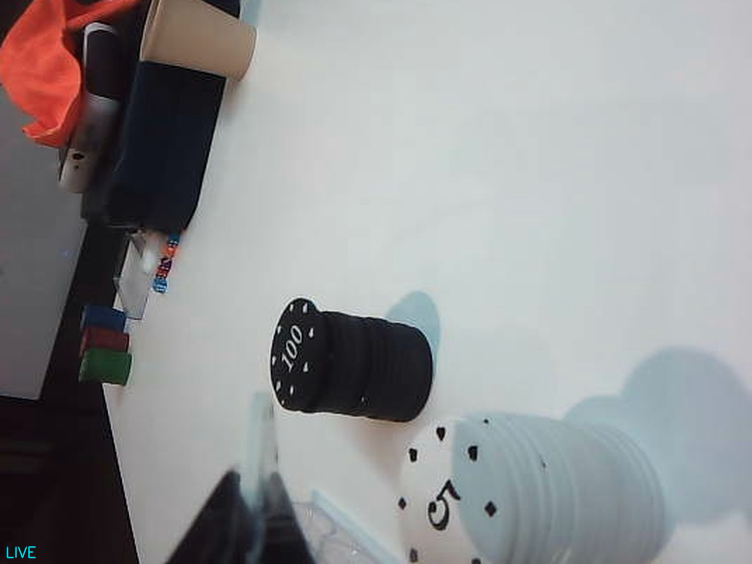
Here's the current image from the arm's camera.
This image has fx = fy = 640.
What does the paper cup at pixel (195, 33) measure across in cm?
Approximately 5.8 cm.
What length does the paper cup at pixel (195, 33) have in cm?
Looks like 9.7 cm.
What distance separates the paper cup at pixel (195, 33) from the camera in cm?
Its depth is about 56.6 cm.
